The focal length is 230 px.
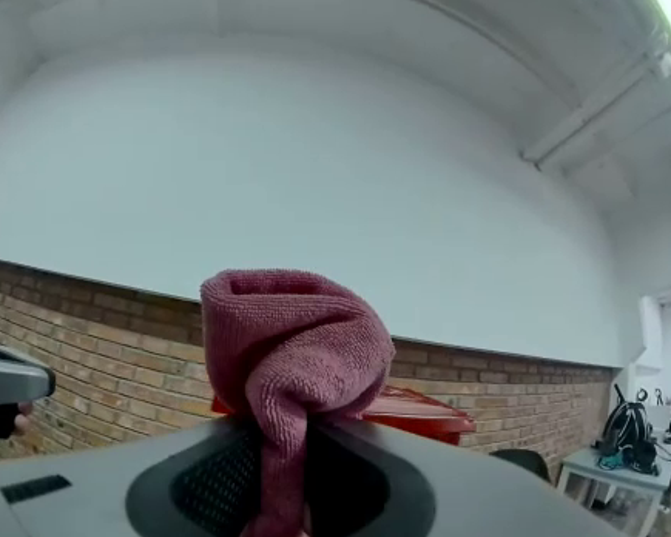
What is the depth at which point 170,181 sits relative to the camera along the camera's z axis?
2.120ft

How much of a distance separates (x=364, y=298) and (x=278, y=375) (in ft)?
2.28

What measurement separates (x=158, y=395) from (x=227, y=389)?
2.612 ft

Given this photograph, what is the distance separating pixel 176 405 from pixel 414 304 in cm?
87.4

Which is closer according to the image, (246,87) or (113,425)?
(113,425)

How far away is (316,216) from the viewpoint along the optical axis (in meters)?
0.79

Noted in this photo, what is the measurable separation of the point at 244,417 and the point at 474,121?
6.239 ft

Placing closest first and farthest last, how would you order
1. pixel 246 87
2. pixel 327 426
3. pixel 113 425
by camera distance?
pixel 327 426, pixel 113 425, pixel 246 87

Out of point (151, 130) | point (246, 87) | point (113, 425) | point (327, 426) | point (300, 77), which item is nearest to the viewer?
point (327, 426)

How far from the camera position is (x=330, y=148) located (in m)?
0.90

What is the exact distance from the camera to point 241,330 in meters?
0.08

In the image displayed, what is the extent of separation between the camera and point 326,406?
0.262 feet

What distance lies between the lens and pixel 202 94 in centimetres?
78.7

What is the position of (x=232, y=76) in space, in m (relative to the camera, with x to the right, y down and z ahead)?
(-0.439, -0.921, 0.868)

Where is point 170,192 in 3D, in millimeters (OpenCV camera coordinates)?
(-533, -267, 639)

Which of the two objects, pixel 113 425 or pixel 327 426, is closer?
pixel 327 426

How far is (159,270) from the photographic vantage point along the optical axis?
0.57 meters

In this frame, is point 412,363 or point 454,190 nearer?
point 412,363

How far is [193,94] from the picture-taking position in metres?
0.77

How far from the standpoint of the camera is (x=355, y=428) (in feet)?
0.26

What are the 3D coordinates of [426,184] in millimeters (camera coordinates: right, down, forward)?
(401, -365, 997)

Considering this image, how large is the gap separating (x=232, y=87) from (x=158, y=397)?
129.0 cm

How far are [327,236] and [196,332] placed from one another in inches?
21.53
